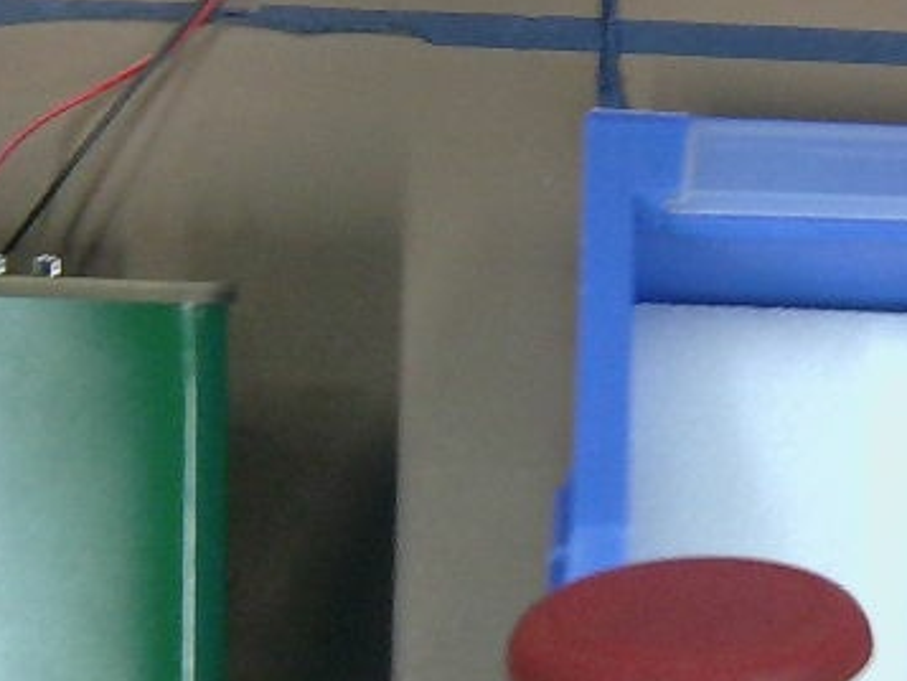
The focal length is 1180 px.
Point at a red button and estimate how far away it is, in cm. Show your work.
Pixel: (705, 656)
Edges: (509, 658), (867, 658)
Apparent span = 867 - 509 = 358 px
Physical span: about 4.0 cm
Depth = focal length * physical span / apparent span = 1180 * 4.0 / 358 = 13.2 cm
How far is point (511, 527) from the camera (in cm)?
37.7
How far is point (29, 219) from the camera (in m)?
0.361
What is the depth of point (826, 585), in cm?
14.2
